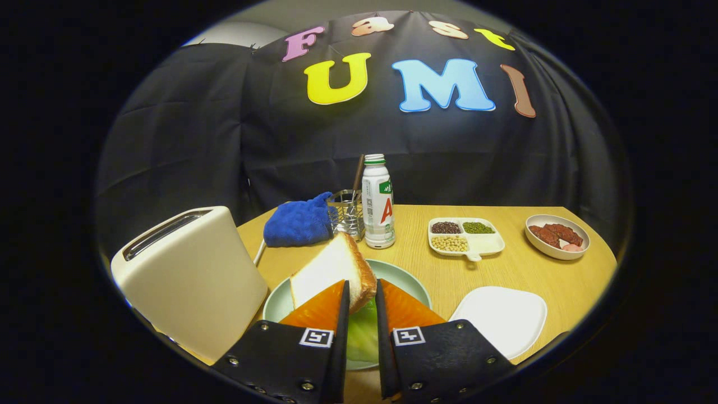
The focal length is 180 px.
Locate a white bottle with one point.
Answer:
[377, 202]

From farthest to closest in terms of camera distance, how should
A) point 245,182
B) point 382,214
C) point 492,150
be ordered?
point 245,182 > point 492,150 > point 382,214

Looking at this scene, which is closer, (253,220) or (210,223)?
(210,223)

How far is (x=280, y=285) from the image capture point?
23.4cm

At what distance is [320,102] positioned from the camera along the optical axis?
0.657m

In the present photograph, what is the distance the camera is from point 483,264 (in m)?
0.271

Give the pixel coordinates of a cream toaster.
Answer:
(187,280)

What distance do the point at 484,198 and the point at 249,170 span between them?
118.2cm

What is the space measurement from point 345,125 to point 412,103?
0.284 metres

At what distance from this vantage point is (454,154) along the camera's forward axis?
1.893 ft

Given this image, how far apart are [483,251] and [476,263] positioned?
0.032 m

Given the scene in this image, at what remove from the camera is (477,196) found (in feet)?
1.985

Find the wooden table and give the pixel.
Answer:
(504, 269)

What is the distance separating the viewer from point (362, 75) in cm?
56.7

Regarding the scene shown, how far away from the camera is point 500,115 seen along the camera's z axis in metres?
0.455

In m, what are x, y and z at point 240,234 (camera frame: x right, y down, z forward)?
(-0.389, 0.091, 0.481)

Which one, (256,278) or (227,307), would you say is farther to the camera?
(256,278)

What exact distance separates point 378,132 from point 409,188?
26.9cm

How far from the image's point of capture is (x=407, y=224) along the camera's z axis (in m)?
0.487

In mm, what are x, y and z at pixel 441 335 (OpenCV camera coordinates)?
(35, 66, 58)

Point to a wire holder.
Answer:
(346, 213)

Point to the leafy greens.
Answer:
(363,331)

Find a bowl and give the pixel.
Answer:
(557, 235)
